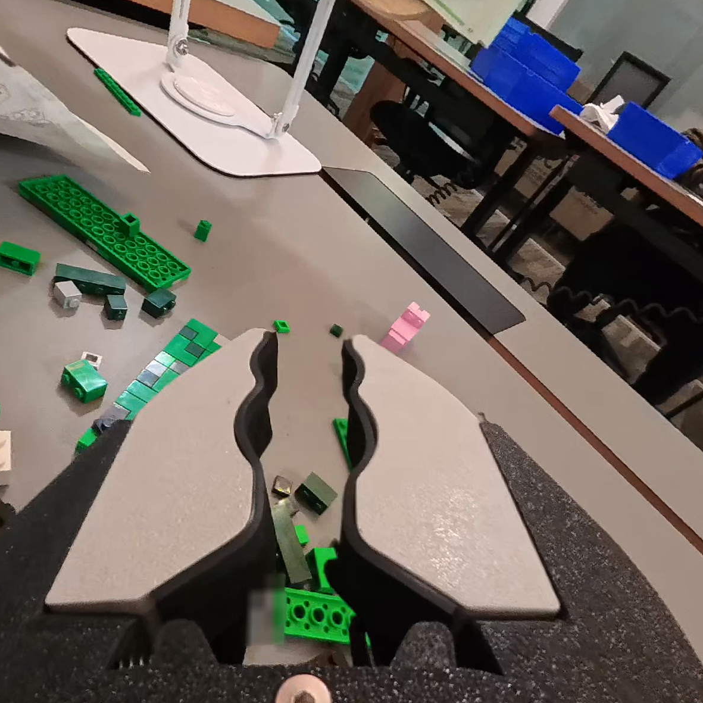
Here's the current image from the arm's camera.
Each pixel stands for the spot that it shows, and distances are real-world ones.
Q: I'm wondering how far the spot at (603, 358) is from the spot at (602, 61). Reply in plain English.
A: As the crow flies, the spot at (602, 61) to the spot at (603, 358) is 84.2 in.
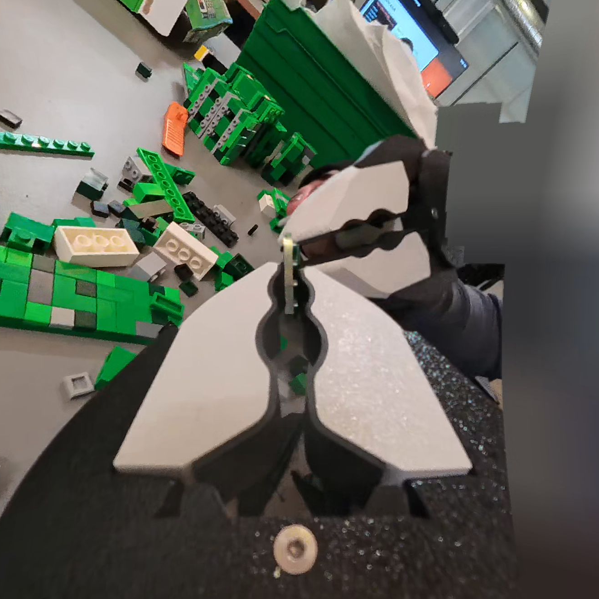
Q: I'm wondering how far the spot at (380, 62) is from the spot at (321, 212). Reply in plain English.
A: As the crow flies, the spot at (321, 212) to the spot at (380, 62) is 14.9 in.
